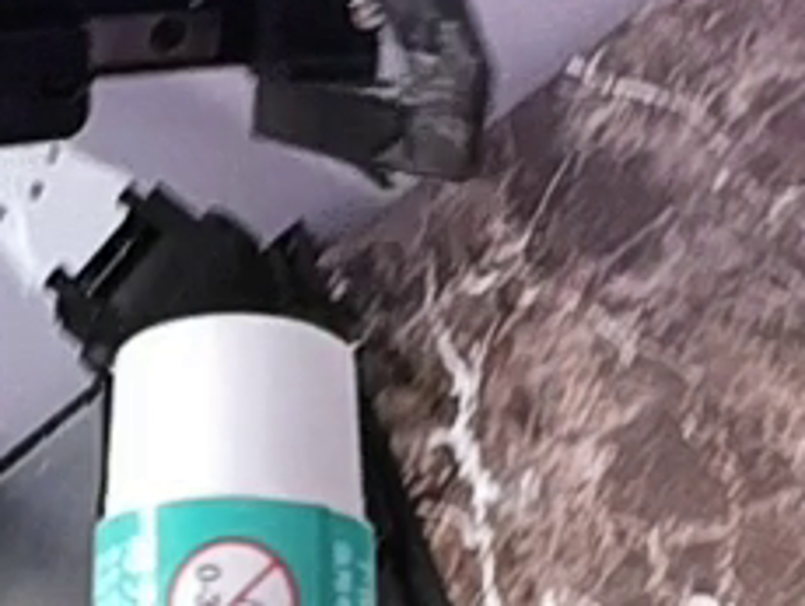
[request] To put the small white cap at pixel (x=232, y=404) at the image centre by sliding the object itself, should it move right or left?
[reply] right
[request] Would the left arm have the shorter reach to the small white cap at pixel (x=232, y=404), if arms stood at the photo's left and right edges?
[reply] yes
